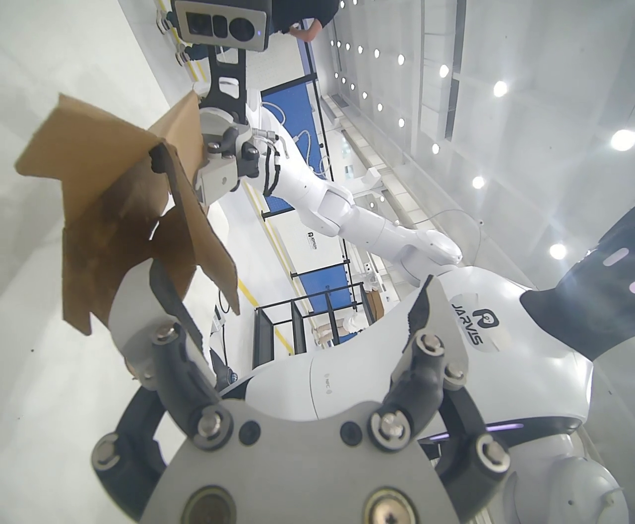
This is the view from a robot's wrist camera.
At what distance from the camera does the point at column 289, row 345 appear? 3.04 meters
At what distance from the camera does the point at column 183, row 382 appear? 0.07 meters
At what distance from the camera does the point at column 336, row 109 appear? 6.31 meters
